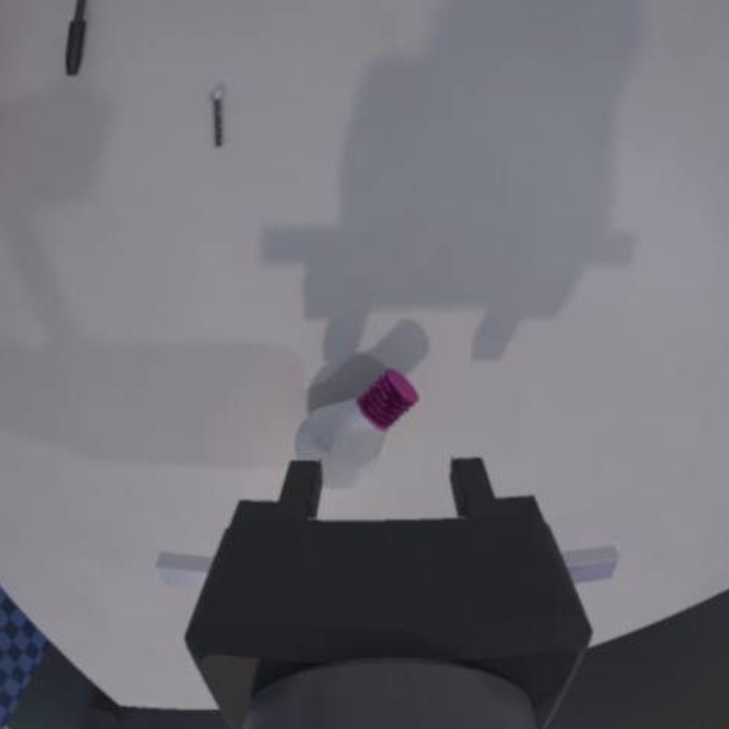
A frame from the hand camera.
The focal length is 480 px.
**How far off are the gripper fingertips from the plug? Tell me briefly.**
About 8.2 inches.

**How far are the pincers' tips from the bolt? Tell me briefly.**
Approximately 5.5 inches.

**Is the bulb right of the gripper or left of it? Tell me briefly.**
Hmm, left.

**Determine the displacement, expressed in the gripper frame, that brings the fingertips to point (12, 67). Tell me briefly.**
6.5 inches left, 6.5 inches up and 1.6 inches forward to reach point (12, 67).

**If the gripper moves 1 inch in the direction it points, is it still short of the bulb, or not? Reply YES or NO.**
NO

